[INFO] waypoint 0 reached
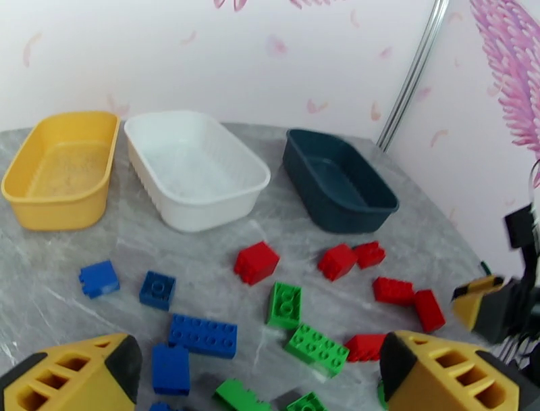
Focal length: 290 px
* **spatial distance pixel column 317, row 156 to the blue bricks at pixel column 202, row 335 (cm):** 46
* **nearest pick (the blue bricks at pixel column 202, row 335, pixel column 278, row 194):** blue bricks at pixel column 202, row 335
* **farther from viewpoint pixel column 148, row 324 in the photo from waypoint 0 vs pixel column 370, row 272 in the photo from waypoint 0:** pixel column 370, row 272 in the photo from waypoint 0
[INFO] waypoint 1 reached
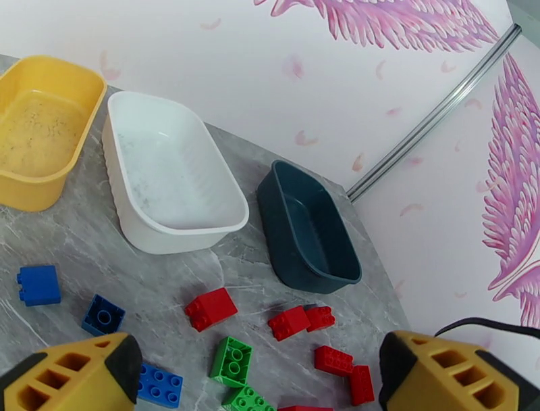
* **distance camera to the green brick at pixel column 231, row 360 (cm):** 26
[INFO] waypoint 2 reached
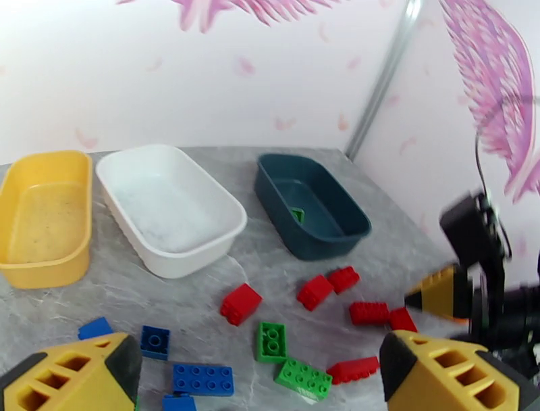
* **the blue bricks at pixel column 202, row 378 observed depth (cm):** 25
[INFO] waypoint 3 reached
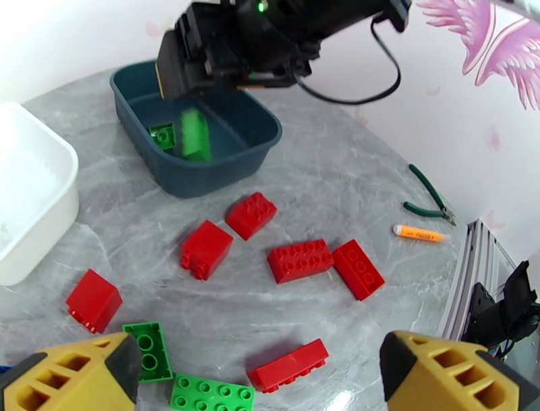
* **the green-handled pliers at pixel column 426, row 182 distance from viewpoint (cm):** 48
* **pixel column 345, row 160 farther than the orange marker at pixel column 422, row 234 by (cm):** 7
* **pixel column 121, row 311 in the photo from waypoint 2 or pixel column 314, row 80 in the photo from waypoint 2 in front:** pixel column 121, row 311 in the photo from waypoint 2
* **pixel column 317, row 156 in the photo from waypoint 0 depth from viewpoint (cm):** 60
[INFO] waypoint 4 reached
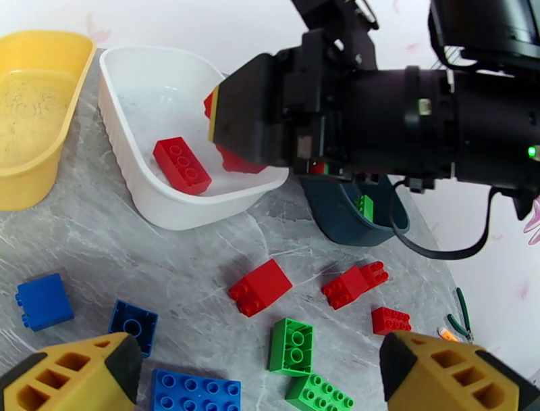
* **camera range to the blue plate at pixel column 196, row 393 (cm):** 16
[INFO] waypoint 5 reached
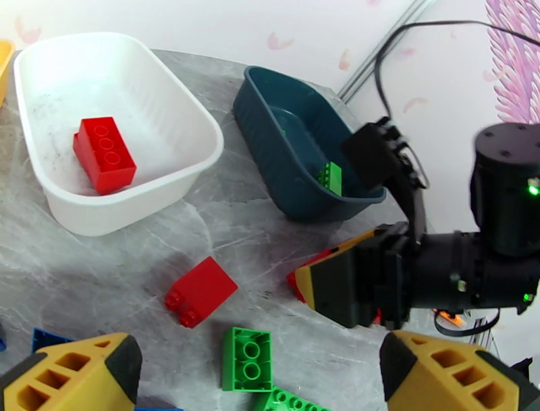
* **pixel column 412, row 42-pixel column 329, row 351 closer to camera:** pixel column 329, row 351
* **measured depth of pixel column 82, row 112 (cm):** 25
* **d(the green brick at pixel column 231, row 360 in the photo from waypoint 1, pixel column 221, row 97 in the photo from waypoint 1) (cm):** 48
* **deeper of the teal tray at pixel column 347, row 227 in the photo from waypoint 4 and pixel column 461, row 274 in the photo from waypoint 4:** pixel column 461, row 274 in the photo from waypoint 4
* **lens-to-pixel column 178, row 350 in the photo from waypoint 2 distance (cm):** 29
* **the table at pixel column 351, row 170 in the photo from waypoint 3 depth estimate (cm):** 44
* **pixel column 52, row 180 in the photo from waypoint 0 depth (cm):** 34
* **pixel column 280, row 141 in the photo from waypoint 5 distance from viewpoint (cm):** 29
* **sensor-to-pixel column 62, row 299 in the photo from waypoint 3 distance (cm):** 20
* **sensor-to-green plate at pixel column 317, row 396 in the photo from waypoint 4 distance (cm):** 20
